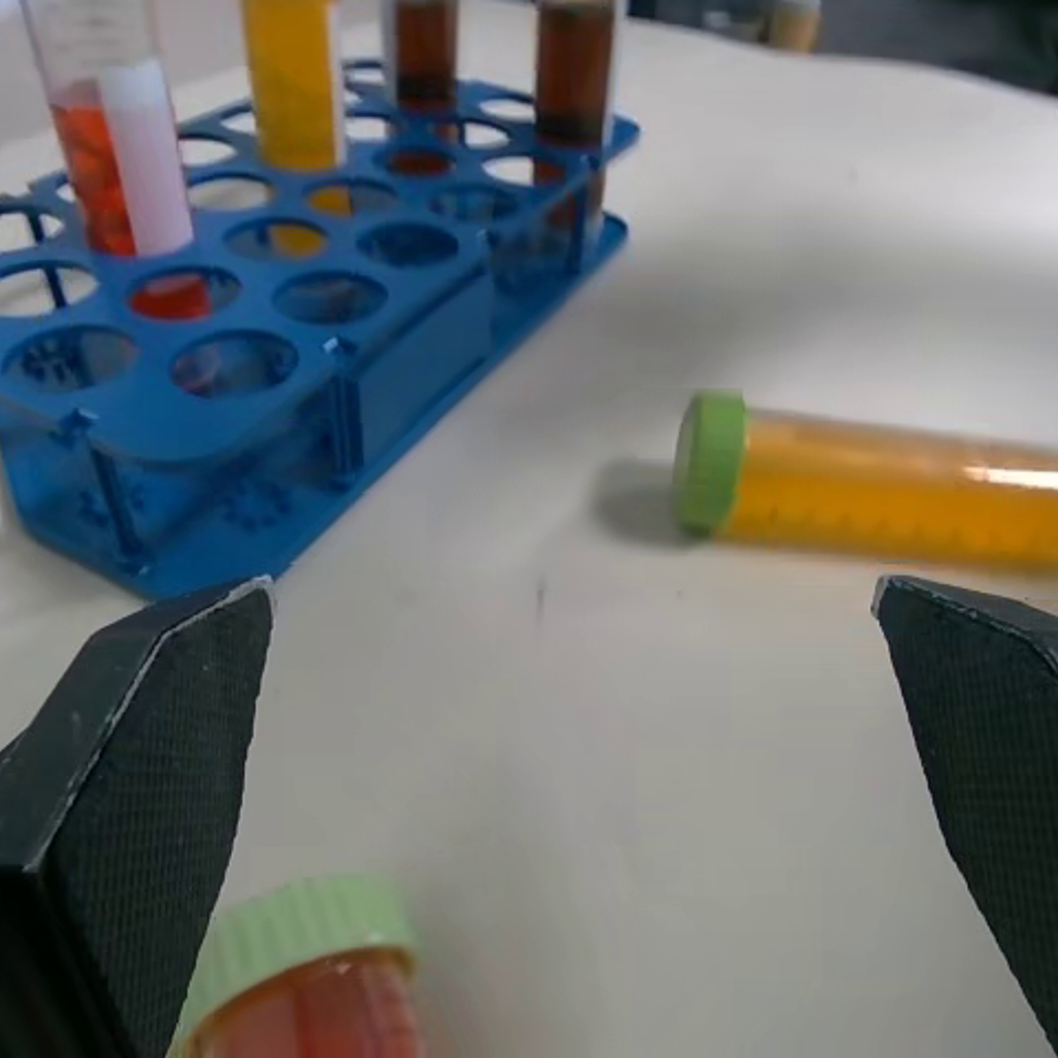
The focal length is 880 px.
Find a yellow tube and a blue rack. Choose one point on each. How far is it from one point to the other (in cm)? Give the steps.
Yellow tube: pixel (776, 479), depth ≈ 20.8 cm
Blue rack: pixel (179, 452), depth ≈ 17.6 cm
Difference in the image plane ≈ 13.1 cm
Depth difference = 20.8 - 17.6 = 3.2 cm
Straight-line distance = √(difference in the image plane² + depth difference²) = √(13.1² + 3.2²) = 13.5 cm
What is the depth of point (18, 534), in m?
0.217
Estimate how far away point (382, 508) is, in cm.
23.0
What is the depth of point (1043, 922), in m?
0.071
